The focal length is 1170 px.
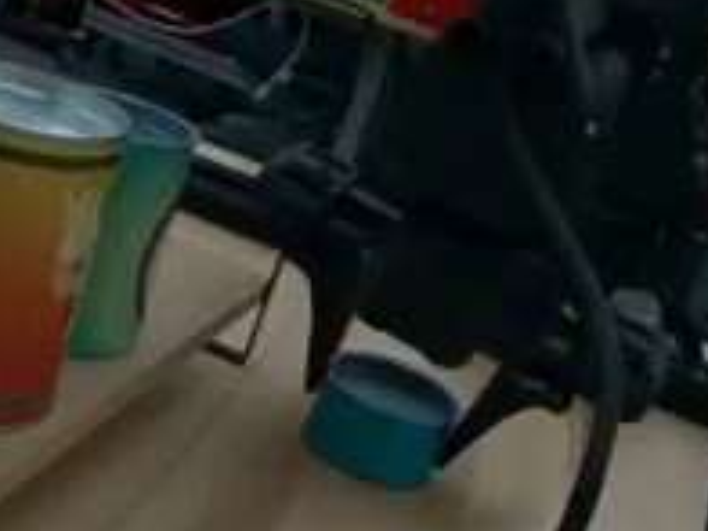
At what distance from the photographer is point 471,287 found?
0.430 metres

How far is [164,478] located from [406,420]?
0.113 metres

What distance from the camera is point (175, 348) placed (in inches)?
18.72

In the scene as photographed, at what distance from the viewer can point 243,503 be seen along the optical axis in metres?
0.451

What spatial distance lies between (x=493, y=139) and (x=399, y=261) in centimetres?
6.6

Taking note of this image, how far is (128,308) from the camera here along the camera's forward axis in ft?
1.449

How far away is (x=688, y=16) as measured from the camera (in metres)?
0.416

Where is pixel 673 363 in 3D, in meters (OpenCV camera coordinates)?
(0.195, 0.061, 0.747)

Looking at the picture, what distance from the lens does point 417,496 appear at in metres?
0.514

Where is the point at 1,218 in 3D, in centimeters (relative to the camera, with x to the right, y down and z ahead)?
(-10.3, -1.4, 33.4)

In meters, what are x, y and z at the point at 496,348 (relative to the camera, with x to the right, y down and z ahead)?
(0.052, 0.031, 0.443)

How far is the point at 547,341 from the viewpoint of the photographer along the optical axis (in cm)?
44.9

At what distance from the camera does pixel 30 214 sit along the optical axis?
337 mm

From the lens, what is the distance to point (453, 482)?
540 millimetres
